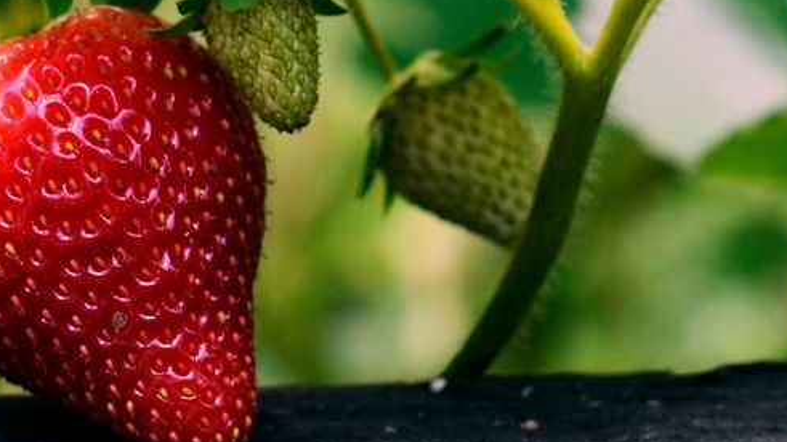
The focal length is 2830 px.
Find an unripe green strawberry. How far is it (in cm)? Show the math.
Pixel: (457, 146)
Endpoints: (401, 74), (520, 234)
Size in the image = √((520 − 401)² + (234 − 74)²) = 199 px
Real size ≈ 1.8 cm
Distance = focal length × real size / size in the image = 2830 × 1.8 / 199 = 25.6 cm
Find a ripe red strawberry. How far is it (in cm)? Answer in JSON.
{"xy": [87, 225], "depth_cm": 22.5}
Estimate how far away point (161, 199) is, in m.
0.227
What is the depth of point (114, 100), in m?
0.226
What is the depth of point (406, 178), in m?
0.248
